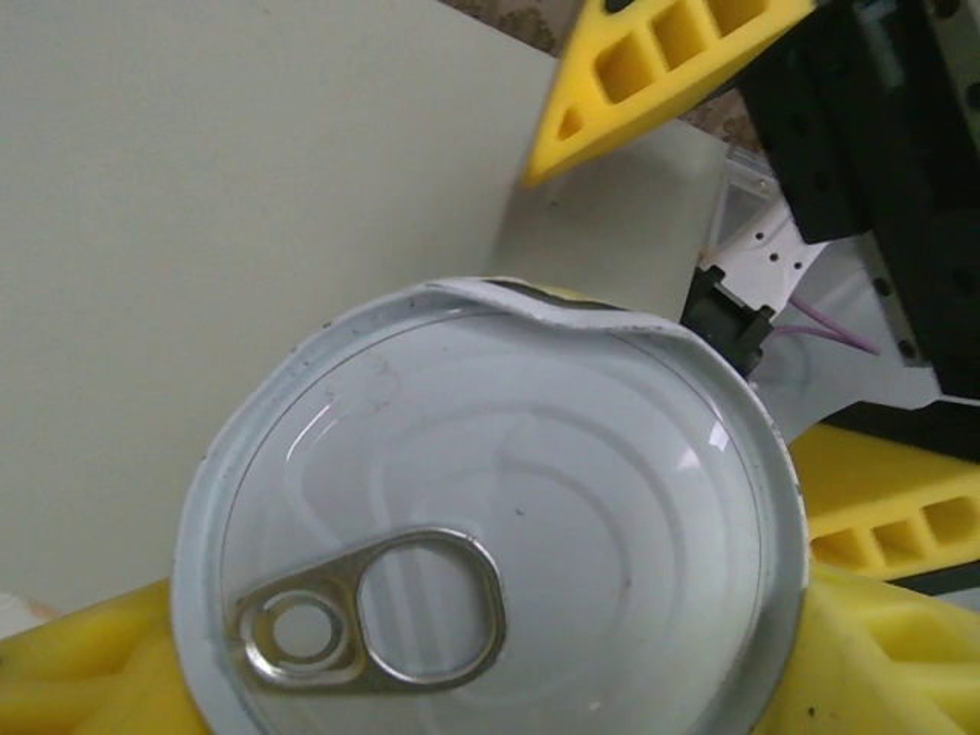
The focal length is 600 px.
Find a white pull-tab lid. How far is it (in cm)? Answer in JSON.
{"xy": [506, 509], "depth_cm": 6.9}
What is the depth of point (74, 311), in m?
0.145
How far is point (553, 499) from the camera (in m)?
0.069
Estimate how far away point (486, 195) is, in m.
0.182
